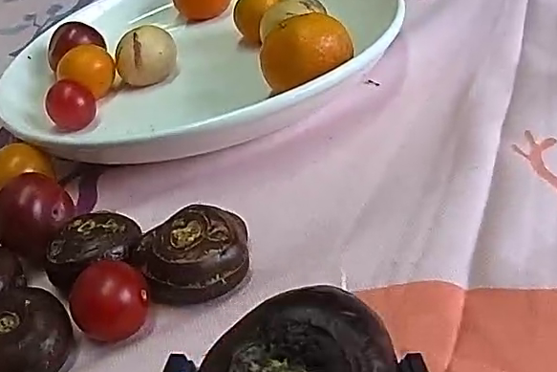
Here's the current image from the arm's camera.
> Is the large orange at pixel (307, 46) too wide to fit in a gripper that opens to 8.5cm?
no
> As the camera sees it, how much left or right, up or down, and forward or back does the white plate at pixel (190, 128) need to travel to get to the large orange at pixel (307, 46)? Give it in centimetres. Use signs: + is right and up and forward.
[5.0, 4.3, 2.5]
